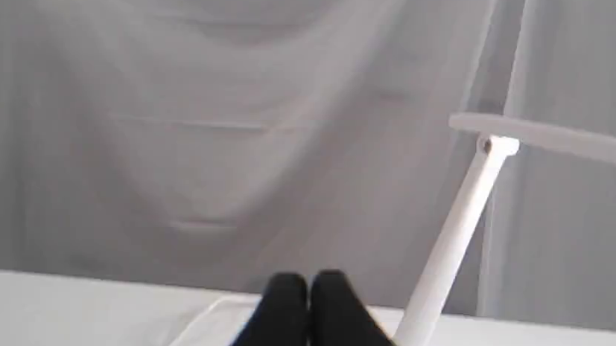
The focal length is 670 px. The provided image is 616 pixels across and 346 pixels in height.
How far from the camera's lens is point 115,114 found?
63.68 inches

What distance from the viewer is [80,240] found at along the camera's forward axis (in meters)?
1.719

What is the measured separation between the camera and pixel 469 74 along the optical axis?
1506 millimetres

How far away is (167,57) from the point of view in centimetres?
157.2

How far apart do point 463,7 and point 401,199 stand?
1.521ft

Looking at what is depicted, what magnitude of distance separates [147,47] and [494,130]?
3.857 ft

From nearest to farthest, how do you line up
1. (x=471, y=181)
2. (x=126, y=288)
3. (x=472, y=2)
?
1. (x=471, y=181)
2. (x=126, y=288)
3. (x=472, y=2)

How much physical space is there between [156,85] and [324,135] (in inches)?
16.40

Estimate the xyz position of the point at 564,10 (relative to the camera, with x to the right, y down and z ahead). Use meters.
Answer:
(0.553, -0.351, 1.455)

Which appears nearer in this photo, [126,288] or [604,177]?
[126,288]

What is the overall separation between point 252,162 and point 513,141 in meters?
1.109

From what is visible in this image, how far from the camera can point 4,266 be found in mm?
1748

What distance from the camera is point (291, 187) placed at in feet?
5.347

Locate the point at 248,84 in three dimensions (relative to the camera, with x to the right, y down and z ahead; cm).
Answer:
(-14.1, -20.9, 157.6)

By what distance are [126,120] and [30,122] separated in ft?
0.784

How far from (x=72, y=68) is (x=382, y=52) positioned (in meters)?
0.733

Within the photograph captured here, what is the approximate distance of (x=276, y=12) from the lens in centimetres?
152.2

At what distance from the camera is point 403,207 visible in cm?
161.4

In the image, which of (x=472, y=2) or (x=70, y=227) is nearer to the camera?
(x=472, y=2)

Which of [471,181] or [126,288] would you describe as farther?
[126,288]

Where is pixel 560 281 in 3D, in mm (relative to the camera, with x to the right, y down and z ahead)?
(611, 263, 1646)

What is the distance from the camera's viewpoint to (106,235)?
5.601ft

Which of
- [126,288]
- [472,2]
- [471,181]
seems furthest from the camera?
[472,2]
